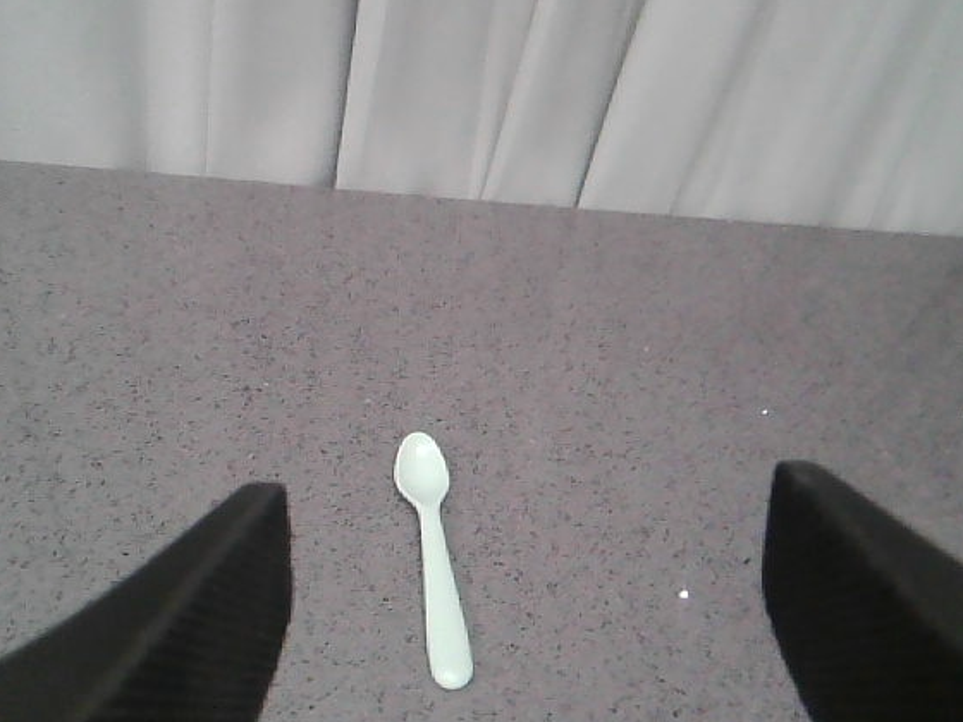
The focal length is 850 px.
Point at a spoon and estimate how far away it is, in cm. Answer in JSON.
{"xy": [435, 576], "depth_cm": 46.8}
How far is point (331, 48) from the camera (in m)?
0.67
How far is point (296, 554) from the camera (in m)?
0.47
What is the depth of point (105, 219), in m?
0.64
